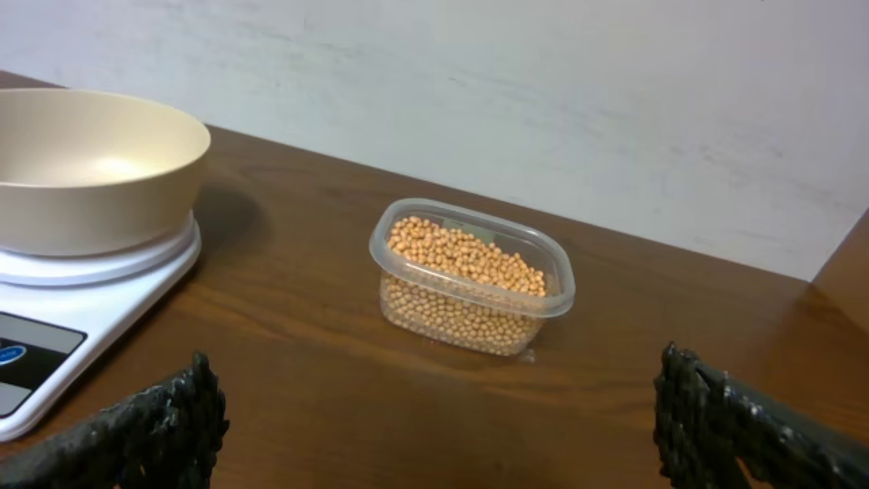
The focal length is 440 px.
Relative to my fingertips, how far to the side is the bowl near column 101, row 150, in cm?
27 cm to the left

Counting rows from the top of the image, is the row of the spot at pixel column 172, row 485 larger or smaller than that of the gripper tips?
larger

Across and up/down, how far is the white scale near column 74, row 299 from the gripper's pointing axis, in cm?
23 cm to the left, 8 cm down

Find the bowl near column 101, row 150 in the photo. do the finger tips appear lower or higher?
lower

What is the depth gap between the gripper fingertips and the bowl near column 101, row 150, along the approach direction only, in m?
roughly 0.28 m

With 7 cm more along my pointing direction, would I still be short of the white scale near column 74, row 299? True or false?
true

